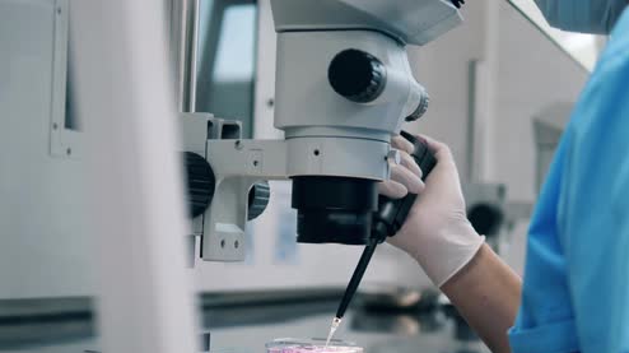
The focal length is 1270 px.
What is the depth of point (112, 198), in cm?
67.7
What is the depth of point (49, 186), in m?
1.304
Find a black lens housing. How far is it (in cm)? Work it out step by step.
Location: (334, 209)
Edge pixels: (292, 204), (374, 210)
Size in pixels = √((374 - 292)² + (210 - 204)²) = 82 px
Physical size ≈ 6.3 cm
Depth = focal length × physical size / size in pixels = 1270 × 6.3 / 82 = 97.6 cm
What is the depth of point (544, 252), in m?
0.932
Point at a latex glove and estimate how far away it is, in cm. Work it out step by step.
Location: (439, 222)
Edge pixels: (439, 287), (441, 143)
Size in pixels = √((441 - 439)² + (287 - 143)²) = 144 px
Physical size ≈ 13.9 cm
Depth = focal length × physical size / size in pixels = 1270 × 13.9 / 144 = 122.6 cm
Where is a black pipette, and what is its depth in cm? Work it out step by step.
Location: (385, 226)
Edge pixels: (326, 343), (425, 144)
Size in pixels = √((425 - 326)² + (343 - 144)²) = 222 px
Physical size ≈ 20.3 cm
Depth = focal length × physical size / size in pixels = 1270 × 20.3 / 222 = 116.1 cm
